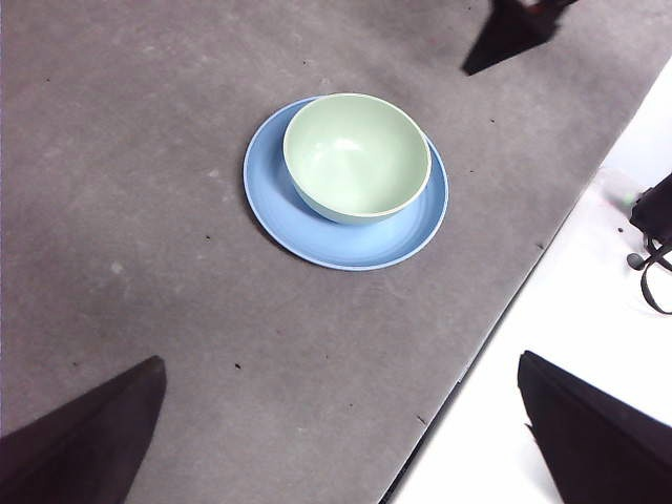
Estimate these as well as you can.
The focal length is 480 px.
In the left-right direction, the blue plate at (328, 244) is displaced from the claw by 1.6 centimeters left.
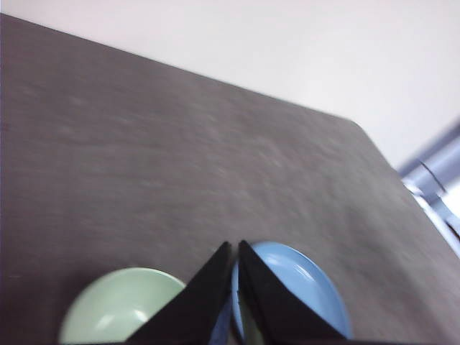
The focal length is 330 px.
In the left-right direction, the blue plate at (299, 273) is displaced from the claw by 10.2 centimeters right.
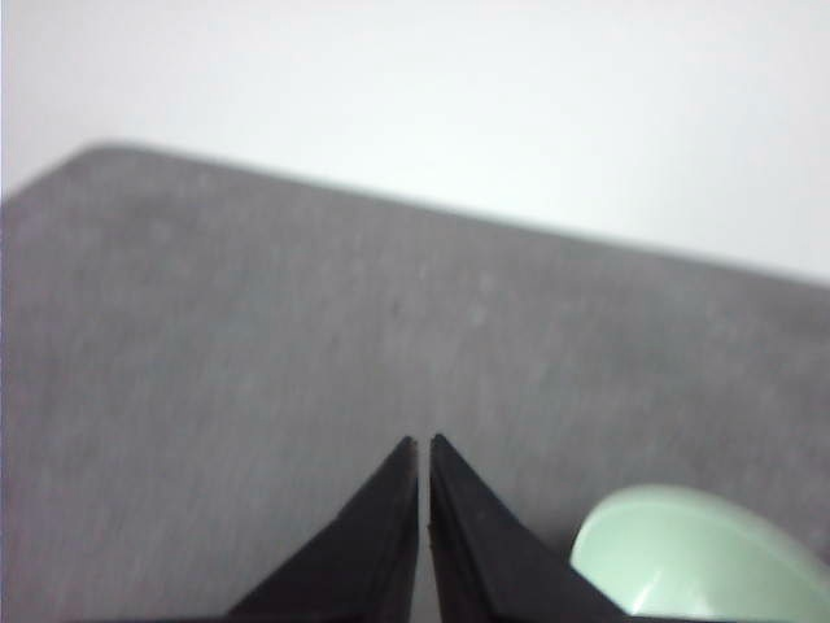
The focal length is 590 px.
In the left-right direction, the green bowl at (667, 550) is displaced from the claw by 12.2 centimeters right.
